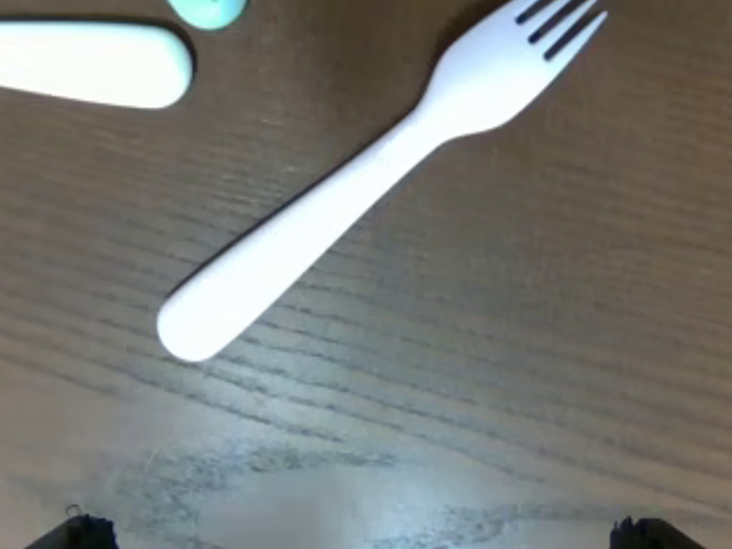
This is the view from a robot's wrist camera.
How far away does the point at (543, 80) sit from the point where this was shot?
Roughly 20.9 centimetres.
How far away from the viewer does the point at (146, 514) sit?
Around 24.9 centimetres.
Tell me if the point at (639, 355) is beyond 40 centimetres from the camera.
no
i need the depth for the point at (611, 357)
The camera is 23.4 centimetres from the point at (611, 357).
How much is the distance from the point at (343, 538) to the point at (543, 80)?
Around 15.6 centimetres.
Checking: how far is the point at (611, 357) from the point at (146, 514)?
Roughly 15.8 centimetres in a straight line.
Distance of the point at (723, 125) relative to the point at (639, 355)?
Approximately 7.2 centimetres.
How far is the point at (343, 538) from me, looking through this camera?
Approximately 24.9 centimetres.
